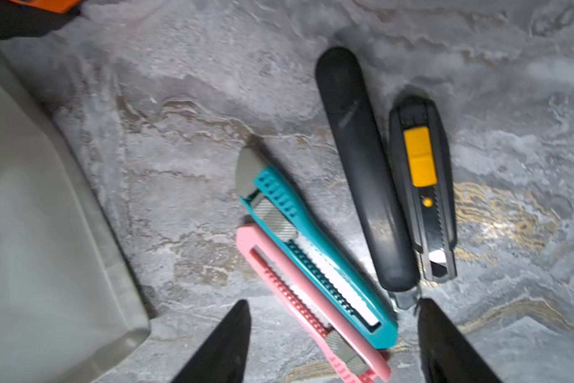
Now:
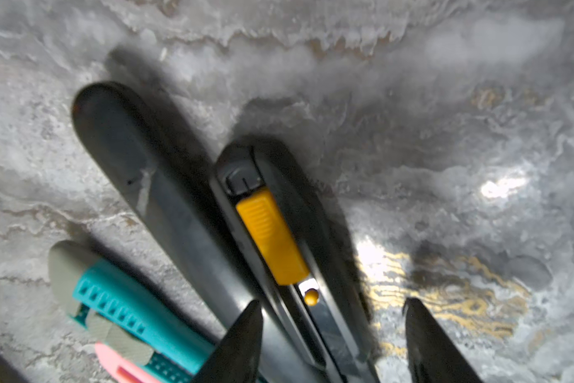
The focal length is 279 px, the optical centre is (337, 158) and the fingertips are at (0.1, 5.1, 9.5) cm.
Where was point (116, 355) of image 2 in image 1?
[258, 236]
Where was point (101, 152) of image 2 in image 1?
[329, 86]
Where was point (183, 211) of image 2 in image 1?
[367, 131]
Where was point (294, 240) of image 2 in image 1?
[434, 159]
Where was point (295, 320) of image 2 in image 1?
[415, 213]
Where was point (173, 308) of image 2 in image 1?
[309, 208]
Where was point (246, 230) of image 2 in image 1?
[405, 147]
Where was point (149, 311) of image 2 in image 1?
[299, 203]
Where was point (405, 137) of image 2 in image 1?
[505, 114]
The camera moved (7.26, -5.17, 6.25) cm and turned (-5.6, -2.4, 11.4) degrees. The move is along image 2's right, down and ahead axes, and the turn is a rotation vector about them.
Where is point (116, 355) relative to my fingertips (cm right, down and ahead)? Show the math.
Same point in image 1: (258, 236)
Lens distortion: small
Corrected for the turn = (258, 236) rotated by (5.6, 2.4, -11.4) degrees = (286, 219)
Parallax in x = 286 - 116 = 170 px
Pixels from centre = 286 - 337 = -51 px
Depth = (focal length * move right - pixels from centre * move ahead) / parallax = (279 * 7.26 - (-51) * 6.25) / 170 = (2025.54 - (-318.75)) / 170 = 2344.29 / 170 = 13.8 cm
Right of the camera ≈ -11.0 cm
Down from the camera ≈ 9.1 cm
From the fingertips = (right, down, depth) - fingertips = (-11.0, 9.1, 13.8) - (0.1, 5.1, 9.5) = (-11.1, 4.0, 4.3) cm
Is that point where the fingertips would close? no
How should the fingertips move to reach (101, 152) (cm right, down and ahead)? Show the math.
Same point in image 1: (329, 86)
Lens distortion: small
Corrected for the turn = (329, 86) rotated by (5.6, 2.4, -11.4) degrees = (323, 58)
Parallax in x = 323 - 101 = 222 px
Pixels from centre = 323 - 337 = -14 px
Depth = (focal length * move right - pixels from centre * move ahead) / parallax = (279 * 7.26 - (-14) * 6.25) / 222 = (2025.54 - (-87.5)) / 222 = 2113.04 / 222 = 9.5 cm
Right of the camera = (x - centre x) * depth / focal length = (101 - 337) * 9.5 / 279 = -8.0 cm
Down from the camera = (y - centre y) * depth / focal length = (152 - 158) * 9.5 / 279 = -0.2 cm
From the fingertips = (right, down, depth) - fingertips = (-8.0, -0.2, 9.5) - (0.1, 5.1, 9.5) = (-8.1, -5.3, 0.0) cm
Is that point where the fingertips would close? no
